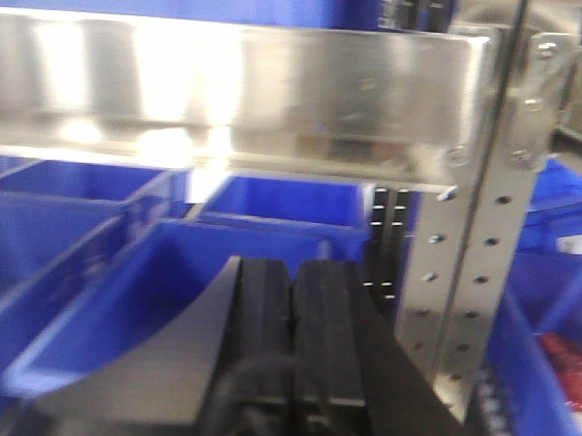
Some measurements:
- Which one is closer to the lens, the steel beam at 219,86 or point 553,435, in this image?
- The steel beam at 219,86
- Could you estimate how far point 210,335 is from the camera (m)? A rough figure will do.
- 0.08 metres
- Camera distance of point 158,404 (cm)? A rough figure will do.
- 6 centimetres
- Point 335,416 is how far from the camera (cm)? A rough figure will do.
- 7 centimetres
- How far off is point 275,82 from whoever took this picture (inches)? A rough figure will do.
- 13 inches
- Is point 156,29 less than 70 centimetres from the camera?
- Yep
